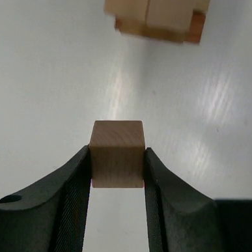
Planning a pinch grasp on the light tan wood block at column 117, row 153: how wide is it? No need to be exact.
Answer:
3 cm or so.
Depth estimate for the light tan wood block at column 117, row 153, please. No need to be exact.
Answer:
Depth: 13 cm.
